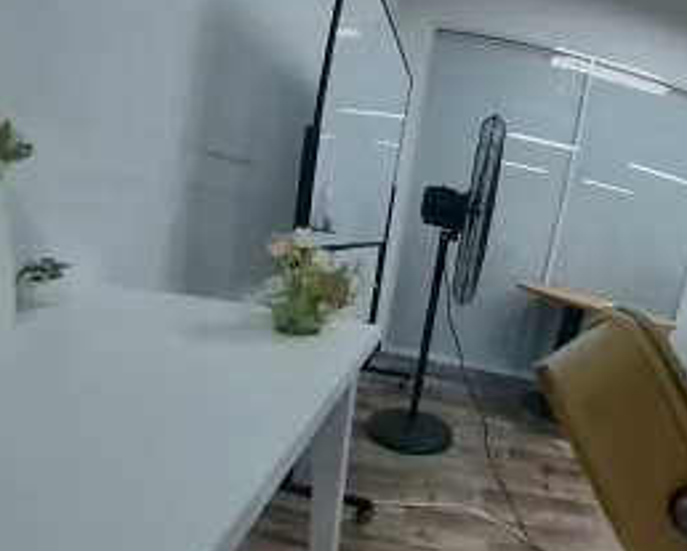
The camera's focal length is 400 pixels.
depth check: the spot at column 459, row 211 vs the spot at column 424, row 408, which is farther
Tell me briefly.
Farther: the spot at column 424, row 408
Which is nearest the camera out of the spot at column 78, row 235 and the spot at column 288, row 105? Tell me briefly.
The spot at column 78, row 235 is closest.
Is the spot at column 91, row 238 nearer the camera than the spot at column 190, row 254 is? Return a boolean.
True
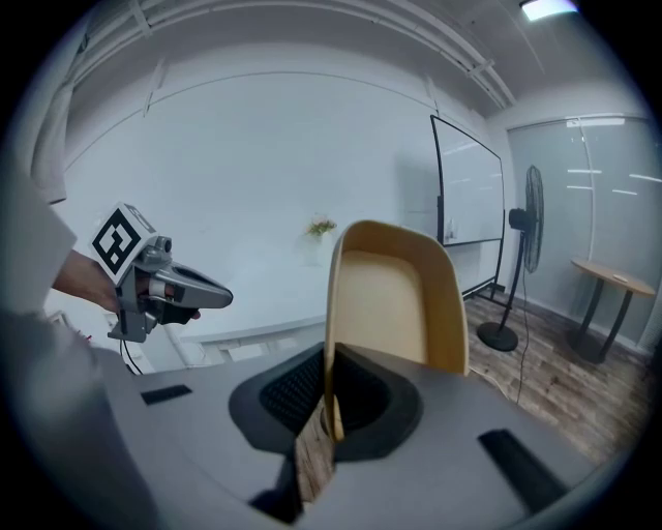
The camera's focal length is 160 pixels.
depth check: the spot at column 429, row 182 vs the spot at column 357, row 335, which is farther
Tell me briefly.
Farther: the spot at column 429, row 182
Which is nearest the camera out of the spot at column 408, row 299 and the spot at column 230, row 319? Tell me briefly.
The spot at column 408, row 299 is closest.
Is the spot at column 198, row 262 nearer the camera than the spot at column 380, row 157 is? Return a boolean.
True
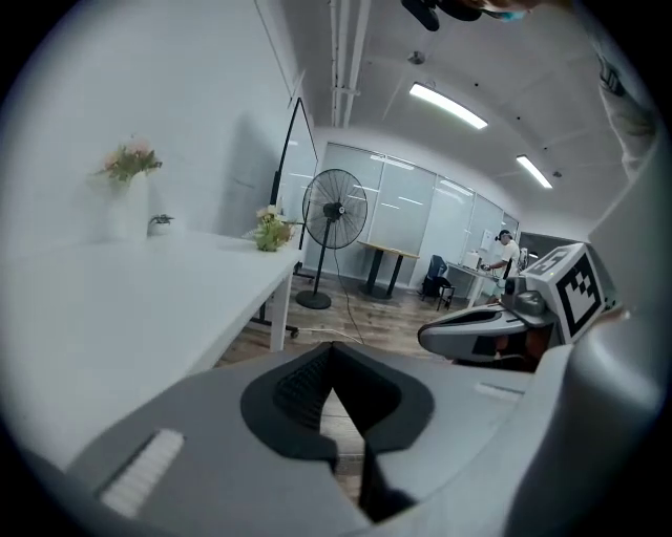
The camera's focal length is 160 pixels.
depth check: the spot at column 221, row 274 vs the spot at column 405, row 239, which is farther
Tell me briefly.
Farther: the spot at column 405, row 239
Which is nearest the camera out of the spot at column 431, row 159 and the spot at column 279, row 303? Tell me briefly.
The spot at column 279, row 303 is closest.
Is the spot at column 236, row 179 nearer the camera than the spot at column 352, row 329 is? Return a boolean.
True
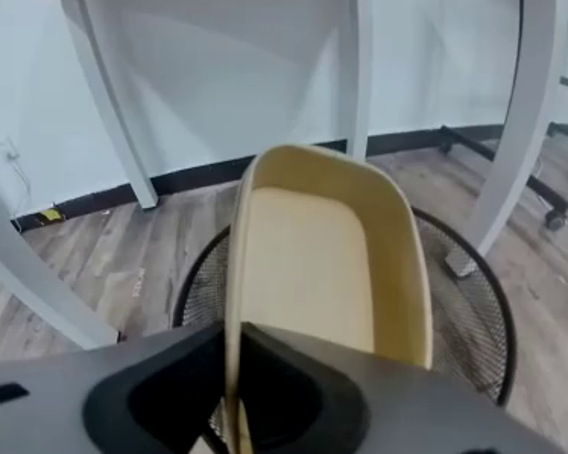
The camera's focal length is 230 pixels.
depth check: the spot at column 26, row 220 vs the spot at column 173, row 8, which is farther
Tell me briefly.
Farther: the spot at column 26, row 220
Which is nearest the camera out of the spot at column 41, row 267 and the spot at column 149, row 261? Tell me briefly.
The spot at column 41, row 267 is closest.
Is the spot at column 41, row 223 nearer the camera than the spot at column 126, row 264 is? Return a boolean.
False
